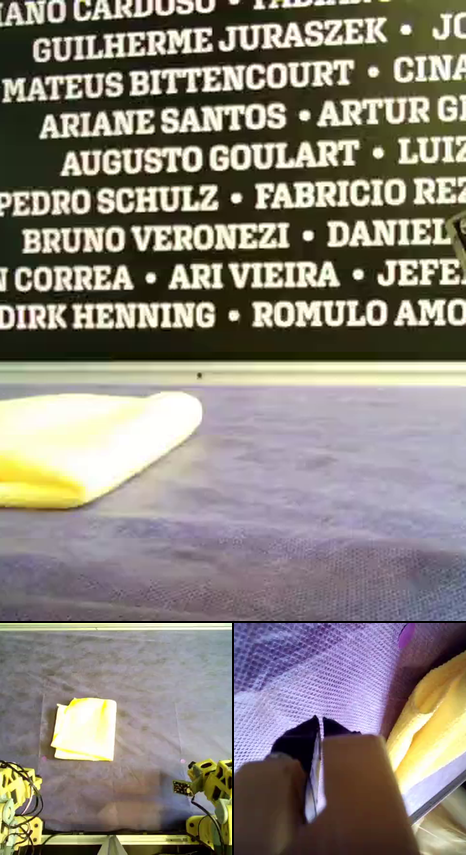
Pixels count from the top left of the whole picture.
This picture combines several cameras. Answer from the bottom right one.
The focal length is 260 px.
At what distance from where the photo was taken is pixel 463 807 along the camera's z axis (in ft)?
2.973

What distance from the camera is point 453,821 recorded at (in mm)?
899

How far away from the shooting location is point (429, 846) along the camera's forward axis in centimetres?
94.4

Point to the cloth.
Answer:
[450,715]

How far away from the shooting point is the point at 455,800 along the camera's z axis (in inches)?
36.35

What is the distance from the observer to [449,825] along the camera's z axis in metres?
0.893

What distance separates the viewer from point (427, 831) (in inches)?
36.36

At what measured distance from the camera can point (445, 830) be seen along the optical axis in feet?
2.925

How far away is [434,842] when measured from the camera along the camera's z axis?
0.927m
